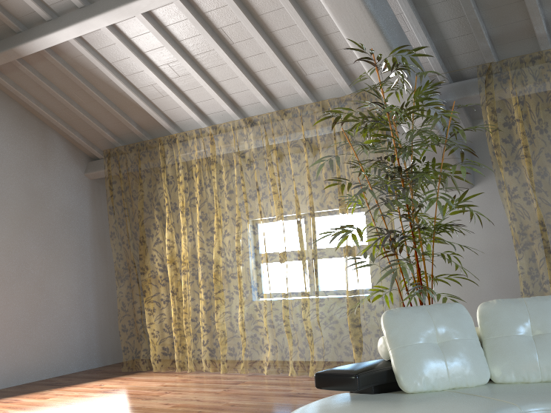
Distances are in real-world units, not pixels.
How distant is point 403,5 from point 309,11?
2.55 feet

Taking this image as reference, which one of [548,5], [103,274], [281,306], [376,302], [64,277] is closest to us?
[548,5]

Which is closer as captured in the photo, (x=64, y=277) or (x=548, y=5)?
(x=548, y=5)

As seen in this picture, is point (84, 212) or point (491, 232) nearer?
point (491, 232)

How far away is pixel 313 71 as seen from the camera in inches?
239

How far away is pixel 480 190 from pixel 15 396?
15.9ft

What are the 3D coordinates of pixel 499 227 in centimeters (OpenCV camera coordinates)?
(208, 20, 616)

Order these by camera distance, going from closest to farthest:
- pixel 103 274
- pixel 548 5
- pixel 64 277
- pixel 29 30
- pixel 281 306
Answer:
1. pixel 548 5
2. pixel 29 30
3. pixel 64 277
4. pixel 103 274
5. pixel 281 306

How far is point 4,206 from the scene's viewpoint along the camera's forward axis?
277 inches

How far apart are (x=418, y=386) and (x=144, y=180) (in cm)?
1535

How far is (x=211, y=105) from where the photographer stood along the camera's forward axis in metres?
6.79

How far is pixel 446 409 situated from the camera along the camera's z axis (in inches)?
110

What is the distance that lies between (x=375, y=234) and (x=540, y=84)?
8.06 meters

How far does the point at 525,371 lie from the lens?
3.21m

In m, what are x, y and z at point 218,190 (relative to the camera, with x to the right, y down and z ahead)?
(-1.42, -0.40, 16.39)

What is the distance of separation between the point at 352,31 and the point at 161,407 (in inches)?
127

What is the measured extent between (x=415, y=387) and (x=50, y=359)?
17.4 feet

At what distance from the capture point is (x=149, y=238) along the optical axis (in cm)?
1727

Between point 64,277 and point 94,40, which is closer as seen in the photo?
point 94,40

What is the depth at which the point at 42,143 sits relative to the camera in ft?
24.9

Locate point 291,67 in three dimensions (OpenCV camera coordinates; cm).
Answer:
(15, -128, 606)

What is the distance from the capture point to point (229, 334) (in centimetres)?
1574

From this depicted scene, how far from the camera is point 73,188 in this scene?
25.9 ft
